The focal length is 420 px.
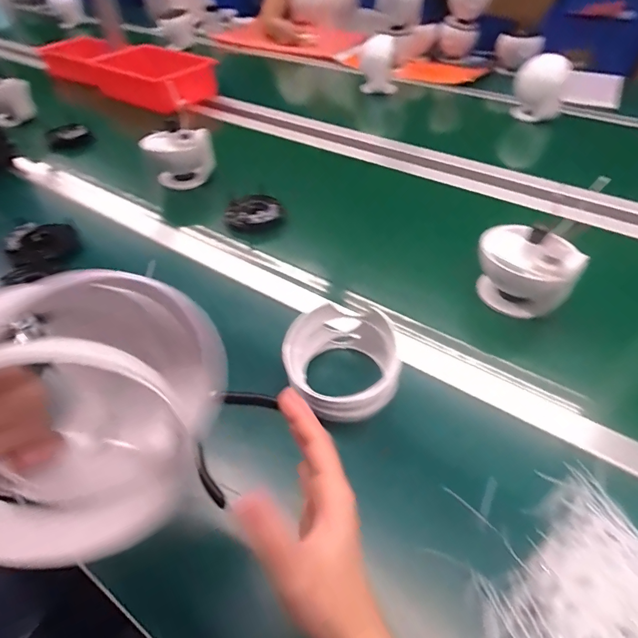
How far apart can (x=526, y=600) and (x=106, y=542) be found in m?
0.32

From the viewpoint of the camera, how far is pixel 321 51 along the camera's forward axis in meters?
1.43

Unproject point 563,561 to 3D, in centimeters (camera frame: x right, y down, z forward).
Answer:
(20.2, 20.0, 34.4)

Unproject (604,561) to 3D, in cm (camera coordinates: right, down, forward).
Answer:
(23.6, 20.0, 34.3)

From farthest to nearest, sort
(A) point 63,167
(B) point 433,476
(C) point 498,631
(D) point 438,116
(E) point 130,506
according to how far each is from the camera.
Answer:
(D) point 438,116 → (A) point 63,167 → (B) point 433,476 → (C) point 498,631 → (E) point 130,506

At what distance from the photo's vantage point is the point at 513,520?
37.1cm

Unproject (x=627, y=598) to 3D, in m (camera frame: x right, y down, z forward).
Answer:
(0.240, 0.218, 0.324)

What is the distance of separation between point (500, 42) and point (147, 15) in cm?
121.3

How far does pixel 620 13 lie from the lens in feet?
6.37

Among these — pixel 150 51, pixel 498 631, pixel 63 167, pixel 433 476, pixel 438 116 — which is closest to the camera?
pixel 498 631

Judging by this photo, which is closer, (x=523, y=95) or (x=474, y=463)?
(x=474, y=463)

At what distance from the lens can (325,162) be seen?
91.4 cm

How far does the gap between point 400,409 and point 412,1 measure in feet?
4.04

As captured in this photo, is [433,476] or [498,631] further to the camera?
[433,476]

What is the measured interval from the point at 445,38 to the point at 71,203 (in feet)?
4.00

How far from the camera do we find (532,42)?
1.18 metres

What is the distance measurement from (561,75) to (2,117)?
4.298ft

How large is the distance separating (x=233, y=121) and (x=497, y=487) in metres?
0.95

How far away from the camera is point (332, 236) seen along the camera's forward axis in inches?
37.17

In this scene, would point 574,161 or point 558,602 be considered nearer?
point 558,602

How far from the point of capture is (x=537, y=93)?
0.98 m

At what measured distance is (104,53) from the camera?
1.14 metres

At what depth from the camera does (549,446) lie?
0.43m
